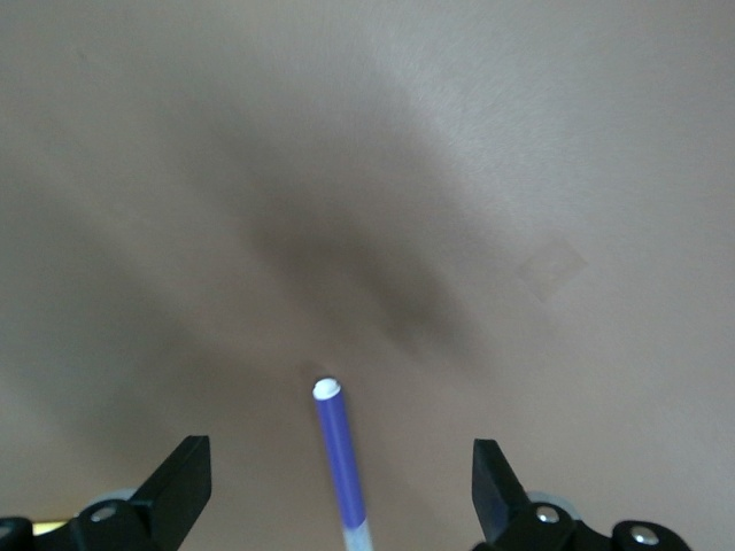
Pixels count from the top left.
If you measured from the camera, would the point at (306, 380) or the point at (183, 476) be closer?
point at (183, 476)
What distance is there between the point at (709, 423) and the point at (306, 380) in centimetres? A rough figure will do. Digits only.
22
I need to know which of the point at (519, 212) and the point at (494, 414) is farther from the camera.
point at (494, 414)
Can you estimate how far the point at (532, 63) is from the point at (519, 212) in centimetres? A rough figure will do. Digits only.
7
